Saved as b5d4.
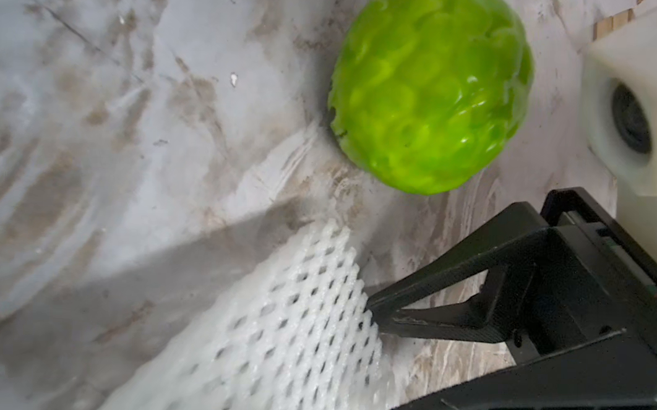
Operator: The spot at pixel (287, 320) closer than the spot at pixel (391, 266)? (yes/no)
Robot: yes
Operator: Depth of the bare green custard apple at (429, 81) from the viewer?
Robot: I'd say 141 millimetres.
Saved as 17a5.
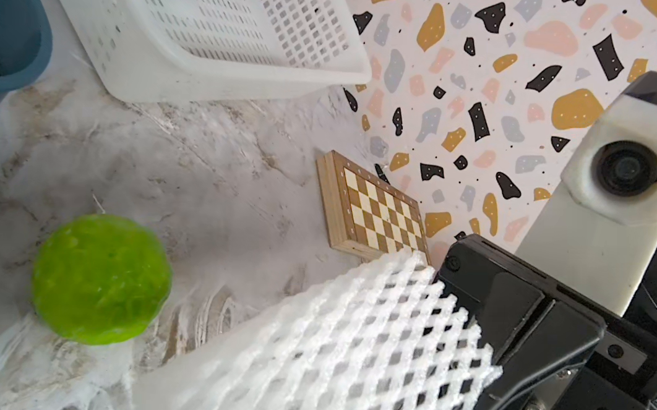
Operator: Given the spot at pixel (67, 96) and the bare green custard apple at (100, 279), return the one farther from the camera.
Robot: The spot at pixel (67, 96) sits farther back.
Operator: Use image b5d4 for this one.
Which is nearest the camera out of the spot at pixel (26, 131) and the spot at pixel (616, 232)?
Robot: The spot at pixel (26, 131) is in front.
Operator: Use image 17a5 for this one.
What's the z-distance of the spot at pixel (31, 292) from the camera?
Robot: That's 254 millimetres.
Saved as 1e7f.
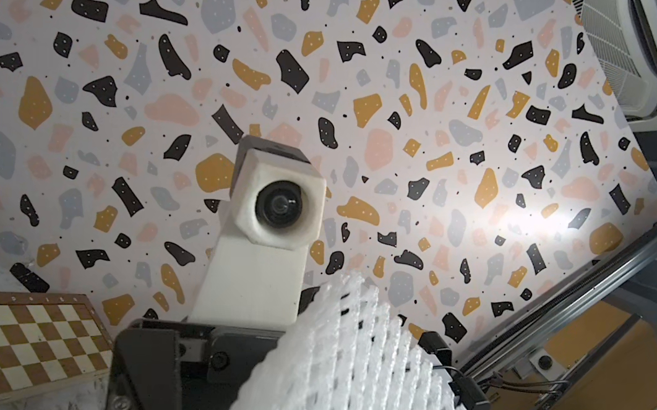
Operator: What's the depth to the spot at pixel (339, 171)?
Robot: Maybe 694 millimetres.
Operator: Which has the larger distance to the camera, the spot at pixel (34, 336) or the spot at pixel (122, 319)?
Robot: the spot at pixel (122, 319)
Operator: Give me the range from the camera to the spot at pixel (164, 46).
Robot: About 635 millimetres from the camera.
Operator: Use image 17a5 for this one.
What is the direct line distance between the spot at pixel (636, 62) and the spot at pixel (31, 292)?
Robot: It comes to 719 millimetres.
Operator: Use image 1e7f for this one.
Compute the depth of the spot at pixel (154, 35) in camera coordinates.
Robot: Approximately 631 millimetres.
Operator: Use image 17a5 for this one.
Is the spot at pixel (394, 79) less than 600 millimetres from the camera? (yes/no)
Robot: no
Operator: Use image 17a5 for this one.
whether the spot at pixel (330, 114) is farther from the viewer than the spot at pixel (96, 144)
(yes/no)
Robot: yes
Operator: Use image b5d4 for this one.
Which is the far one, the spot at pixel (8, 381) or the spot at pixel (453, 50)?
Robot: The spot at pixel (453, 50), I'd say.
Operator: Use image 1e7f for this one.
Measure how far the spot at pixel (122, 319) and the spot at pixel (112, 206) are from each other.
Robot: Somewhere around 168 millimetres.
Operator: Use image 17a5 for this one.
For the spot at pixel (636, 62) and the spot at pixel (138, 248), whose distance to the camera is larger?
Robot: It would be the spot at pixel (636, 62).
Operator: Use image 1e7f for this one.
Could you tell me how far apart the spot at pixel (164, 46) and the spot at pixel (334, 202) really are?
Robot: approx 321 millimetres
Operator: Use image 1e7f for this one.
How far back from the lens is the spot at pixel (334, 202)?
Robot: Roughly 698 millimetres.
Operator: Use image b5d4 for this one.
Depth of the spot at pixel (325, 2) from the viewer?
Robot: 189 millimetres.
